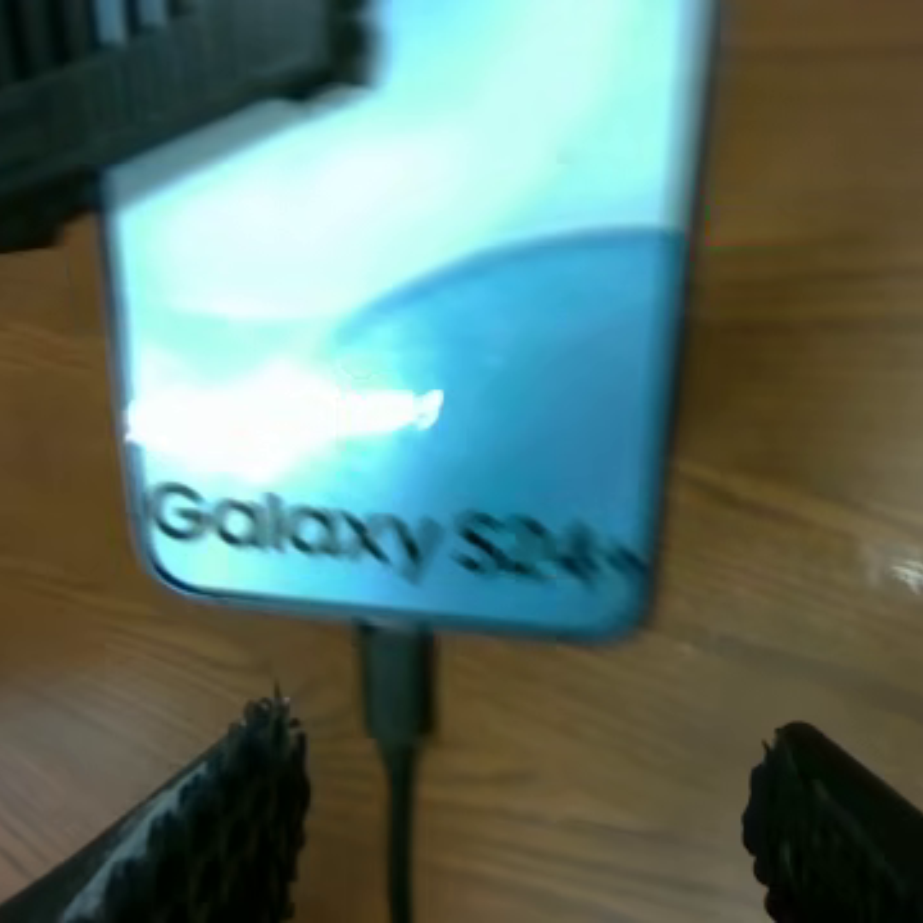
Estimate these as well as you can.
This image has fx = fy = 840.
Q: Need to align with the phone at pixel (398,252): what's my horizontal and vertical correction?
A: About 19 millimeters to the left and 51 millimeters up.
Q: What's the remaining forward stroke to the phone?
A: 33 millimeters in the pointing direction.
